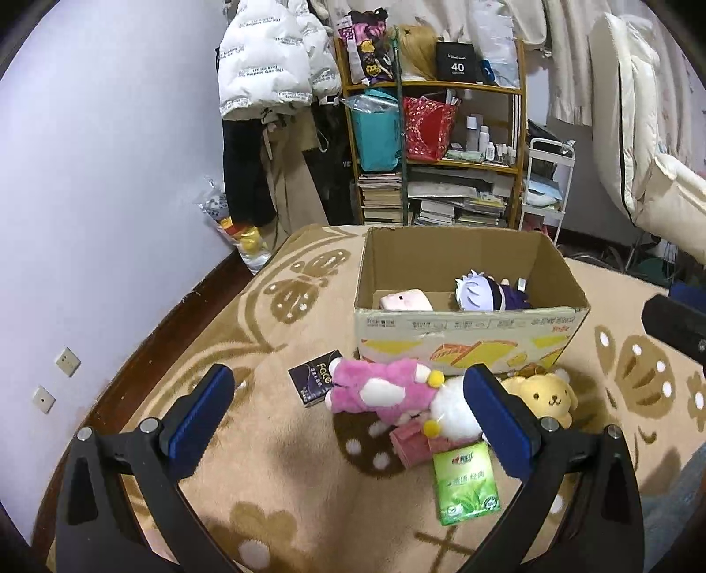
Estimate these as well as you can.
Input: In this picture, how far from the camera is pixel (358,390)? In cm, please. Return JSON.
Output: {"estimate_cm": 25.2}
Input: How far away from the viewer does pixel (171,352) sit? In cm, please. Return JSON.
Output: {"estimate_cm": 99.5}
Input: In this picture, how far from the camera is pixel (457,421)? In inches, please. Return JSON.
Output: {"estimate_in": 7.9}
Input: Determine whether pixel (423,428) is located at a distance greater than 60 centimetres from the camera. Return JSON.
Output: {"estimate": false}
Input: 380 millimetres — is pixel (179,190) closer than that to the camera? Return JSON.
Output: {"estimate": false}
